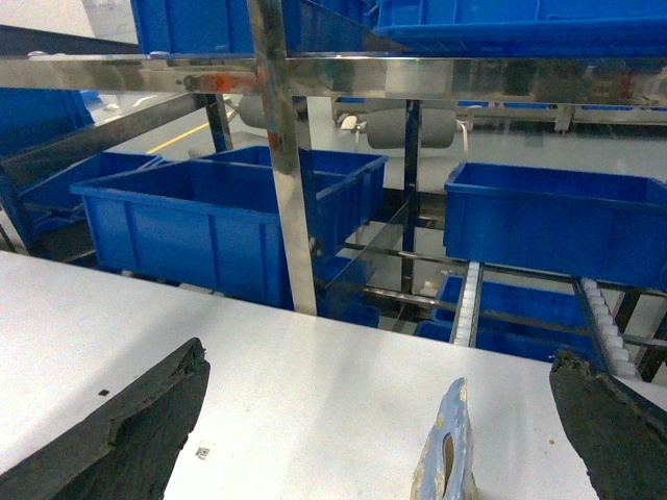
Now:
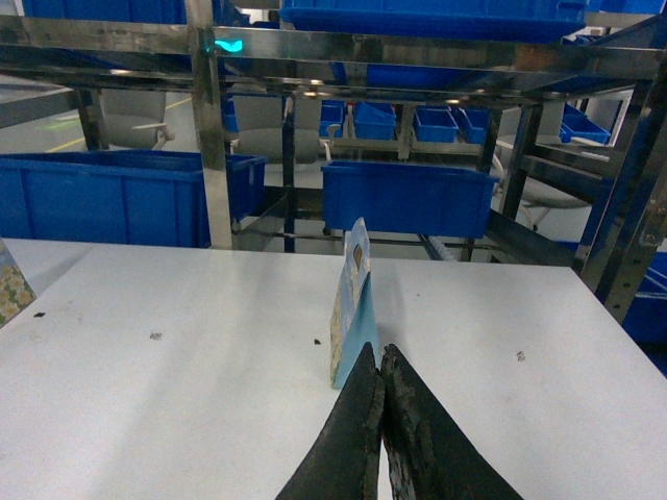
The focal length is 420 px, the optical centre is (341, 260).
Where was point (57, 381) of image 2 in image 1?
out of view
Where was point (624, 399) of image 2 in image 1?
out of view
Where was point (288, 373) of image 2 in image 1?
out of view
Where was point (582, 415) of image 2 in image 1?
out of view
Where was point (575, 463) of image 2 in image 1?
out of view
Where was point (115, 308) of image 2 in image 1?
hidden
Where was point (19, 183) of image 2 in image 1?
[121, 213]
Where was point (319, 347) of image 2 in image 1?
out of view
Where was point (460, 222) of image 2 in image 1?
[633, 266]
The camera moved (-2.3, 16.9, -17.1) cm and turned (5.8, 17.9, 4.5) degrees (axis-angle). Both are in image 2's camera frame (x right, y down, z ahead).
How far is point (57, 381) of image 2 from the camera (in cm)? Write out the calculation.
Same point in image 1: out of view, so can't triangulate
Depth ≈ 46.0 cm
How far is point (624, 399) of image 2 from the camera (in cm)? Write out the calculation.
Same point in image 1: out of view, so can't triangulate
Depth ≈ 47.4 cm
